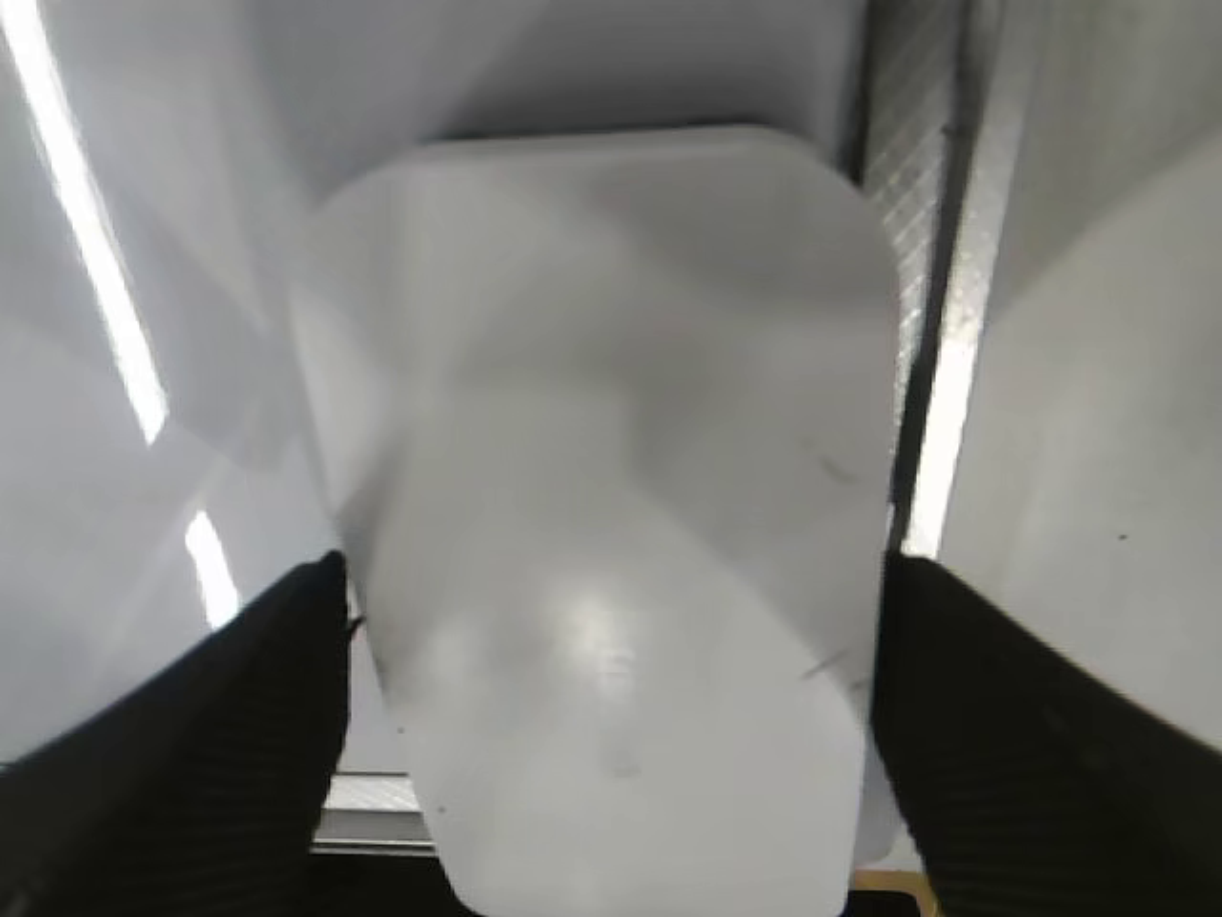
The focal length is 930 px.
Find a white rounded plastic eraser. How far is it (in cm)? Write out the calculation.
Position in the image: (611, 480)
Endpoints: (338, 522), (884, 522)
Span in pixels = 884 - 338 = 546 px
Actual span ≈ 6.5 cm
Distance = focal length · actual span / span in pixels = 930 · 6.5 / 546 = 11.1 cm
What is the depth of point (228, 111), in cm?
12.0
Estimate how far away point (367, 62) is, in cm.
11.5
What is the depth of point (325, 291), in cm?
10.3
